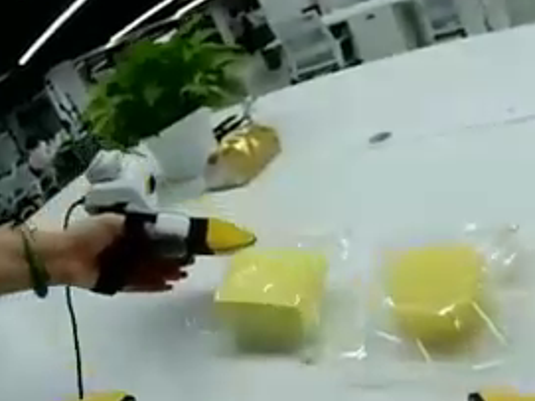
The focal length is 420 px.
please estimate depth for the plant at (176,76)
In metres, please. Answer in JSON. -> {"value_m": 0.795}
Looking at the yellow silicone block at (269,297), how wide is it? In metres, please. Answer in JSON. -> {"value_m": 0.094}
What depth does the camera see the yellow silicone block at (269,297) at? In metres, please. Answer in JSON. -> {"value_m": 0.350}
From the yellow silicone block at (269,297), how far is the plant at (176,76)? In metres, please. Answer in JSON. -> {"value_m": 0.613}
